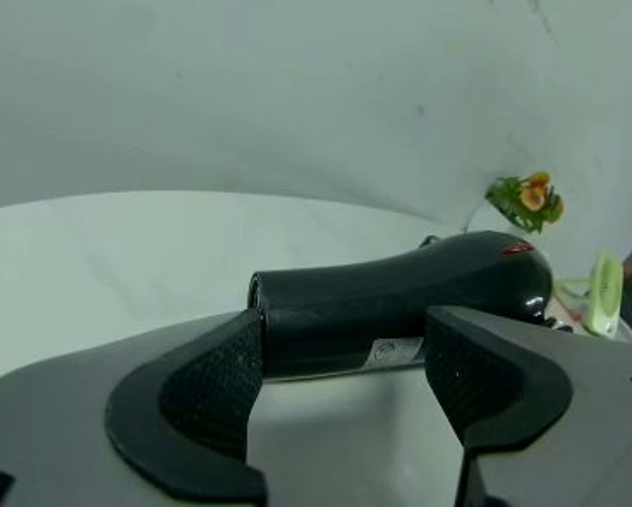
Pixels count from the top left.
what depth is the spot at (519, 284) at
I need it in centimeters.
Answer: 10.4 centimeters
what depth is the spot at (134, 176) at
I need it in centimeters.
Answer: 22.6 centimeters
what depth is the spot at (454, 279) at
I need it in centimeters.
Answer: 10.5 centimeters
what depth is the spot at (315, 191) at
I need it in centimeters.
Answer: 27.7 centimeters
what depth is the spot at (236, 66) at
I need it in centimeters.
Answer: 16.9 centimeters
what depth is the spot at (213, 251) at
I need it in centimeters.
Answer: 18.6 centimeters
